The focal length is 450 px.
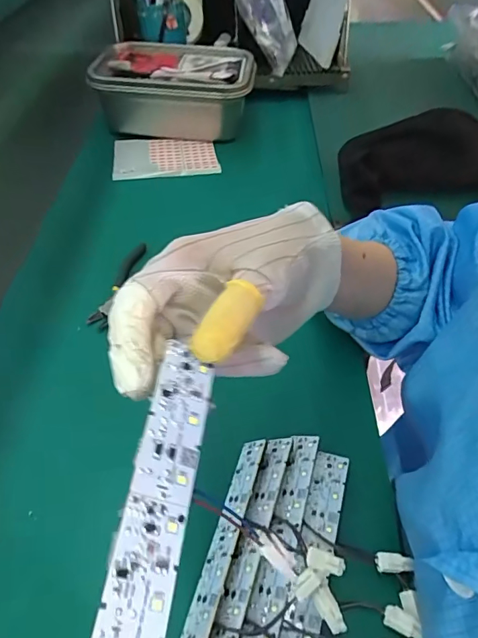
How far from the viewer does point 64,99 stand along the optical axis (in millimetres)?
820

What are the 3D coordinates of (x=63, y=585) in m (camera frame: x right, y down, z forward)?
(-0.120, 0.182, 0.305)

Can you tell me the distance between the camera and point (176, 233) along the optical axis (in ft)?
2.323

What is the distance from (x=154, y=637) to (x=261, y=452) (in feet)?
0.656

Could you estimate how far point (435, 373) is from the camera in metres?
0.329

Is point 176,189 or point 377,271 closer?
point 377,271

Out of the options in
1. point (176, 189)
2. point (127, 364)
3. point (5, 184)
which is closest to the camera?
point (127, 364)

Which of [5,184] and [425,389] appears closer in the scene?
[425,389]

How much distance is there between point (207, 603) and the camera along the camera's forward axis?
0.277 metres

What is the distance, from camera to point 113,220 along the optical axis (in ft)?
2.152

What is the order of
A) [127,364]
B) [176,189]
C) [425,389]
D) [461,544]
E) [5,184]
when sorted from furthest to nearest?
1. [5,184]
2. [176,189]
3. [425,389]
4. [461,544]
5. [127,364]

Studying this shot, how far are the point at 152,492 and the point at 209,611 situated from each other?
6.19 inches

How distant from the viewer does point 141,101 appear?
2.186 ft

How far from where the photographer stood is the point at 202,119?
693mm

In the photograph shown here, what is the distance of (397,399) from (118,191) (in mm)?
653

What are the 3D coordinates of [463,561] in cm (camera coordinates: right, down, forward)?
(10.1, 10.9, 20.4)

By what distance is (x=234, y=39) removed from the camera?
0.918 metres

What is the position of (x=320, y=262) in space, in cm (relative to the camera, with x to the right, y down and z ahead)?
(4.5, -3.1, 24.6)

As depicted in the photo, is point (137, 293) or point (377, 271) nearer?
point (137, 293)

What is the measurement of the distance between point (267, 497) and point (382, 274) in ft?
0.638

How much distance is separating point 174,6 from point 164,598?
3.063 feet

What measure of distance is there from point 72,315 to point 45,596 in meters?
0.480

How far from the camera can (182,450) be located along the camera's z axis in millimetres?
177
